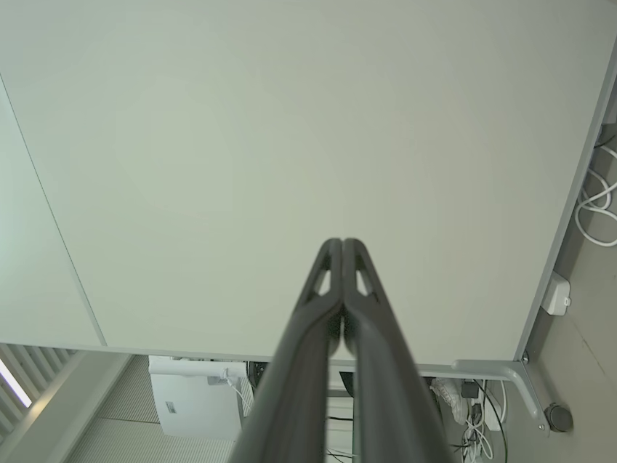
In the real scene, point x=94, y=313 and point x=244, y=307 are separated by 42 centimetres, point to point.
The 3D distance between point x=322, y=173 and point x=294, y=142 comes to 8 centimetres.
In this image, the depth of point x=288, y=234 is roughly 82 centimetres.
The extra depth of point x=244, y=307 over point x=143, y=73 is 26 centimetres.
The estimated distance from point x=143, y=73 to point x=288, y=234 is 42 centimetres.
In this image, the depth of point x=598, y=424 is roughly 67 centimetres.
Of the two, point x=294, y=142 and point x=94, y=313, the farther is point x=94, y=313.
Point x=322, y=173 has a depth from the camera of 74 centimetres.
